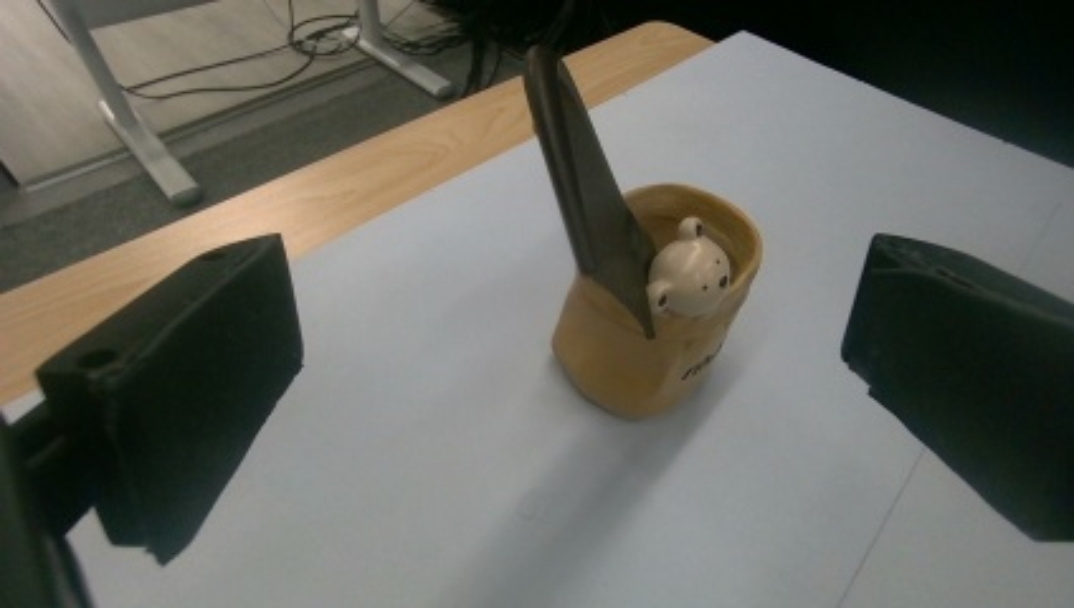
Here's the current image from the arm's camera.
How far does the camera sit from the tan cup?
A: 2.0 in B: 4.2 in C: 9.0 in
C: 9.0 in
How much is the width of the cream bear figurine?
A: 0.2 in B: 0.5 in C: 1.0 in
C: 1.0 in
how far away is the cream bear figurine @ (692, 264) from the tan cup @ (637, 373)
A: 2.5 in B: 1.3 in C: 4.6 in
A: 2.5 in
